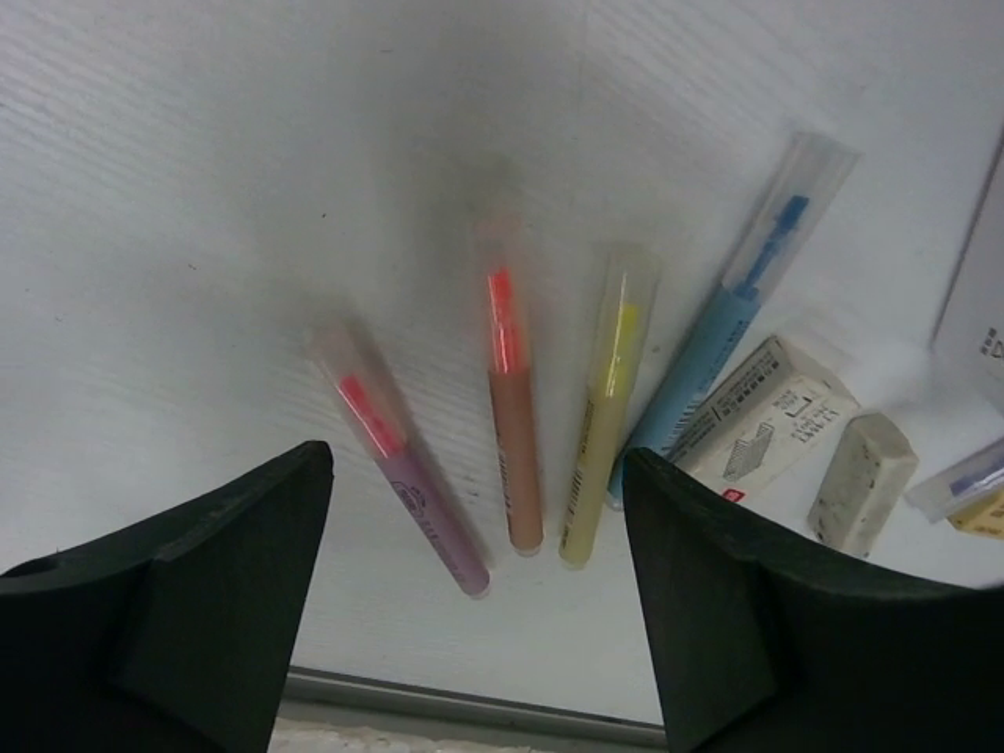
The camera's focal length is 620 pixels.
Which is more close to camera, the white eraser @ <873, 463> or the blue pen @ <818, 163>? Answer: the blue pen
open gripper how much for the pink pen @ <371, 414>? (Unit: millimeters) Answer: 11 millimetres
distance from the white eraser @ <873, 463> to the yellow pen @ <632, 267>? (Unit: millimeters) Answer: 106 millimetres
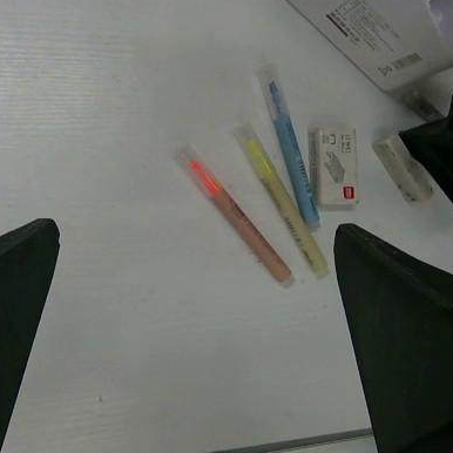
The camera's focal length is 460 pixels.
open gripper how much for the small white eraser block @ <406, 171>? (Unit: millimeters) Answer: 21 millimetres
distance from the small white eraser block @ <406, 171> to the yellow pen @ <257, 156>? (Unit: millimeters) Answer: 110 millimetres
